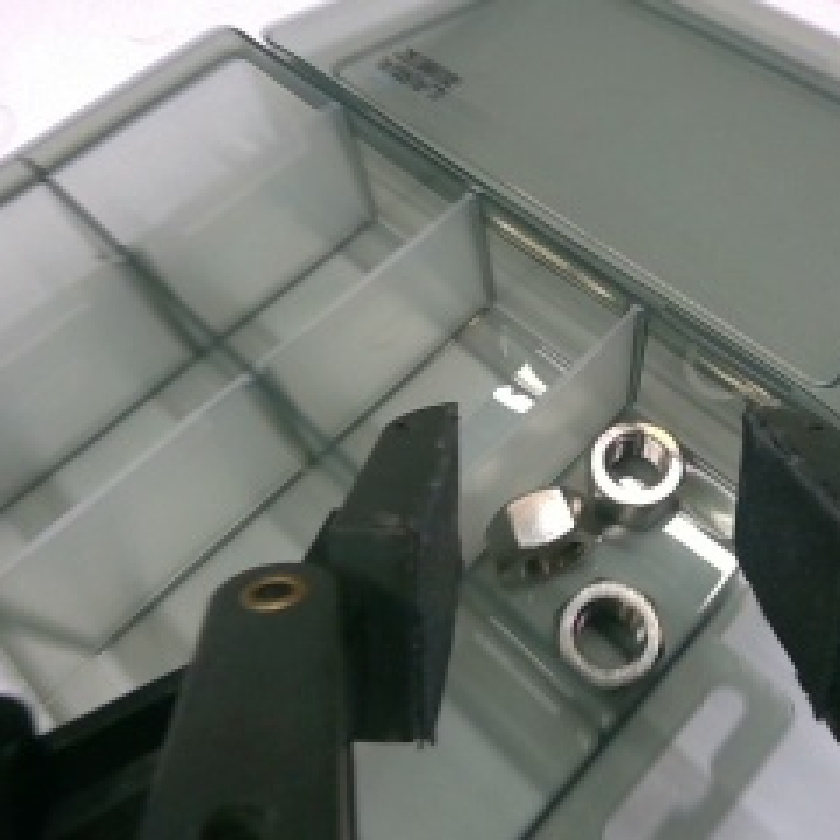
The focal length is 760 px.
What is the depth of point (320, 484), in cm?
18.3
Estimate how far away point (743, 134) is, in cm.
22.6
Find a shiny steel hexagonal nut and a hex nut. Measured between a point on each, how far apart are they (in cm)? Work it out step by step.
Shiny steel hexagonal nut: at (540, 540), depth ≈ 16.1 cm
Hex nut: at (635, 453), depth ≈ 17.8 cm
Offset in the image plane ≈ 2.8 cm
Depth offset = 17.8 - 16.1 = 1.7 cm
Straight-line distance = √(offset in the image plane² + depth offset²) = √(2.8² + 1.7²) = 3.3 cm
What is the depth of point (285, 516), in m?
0.180
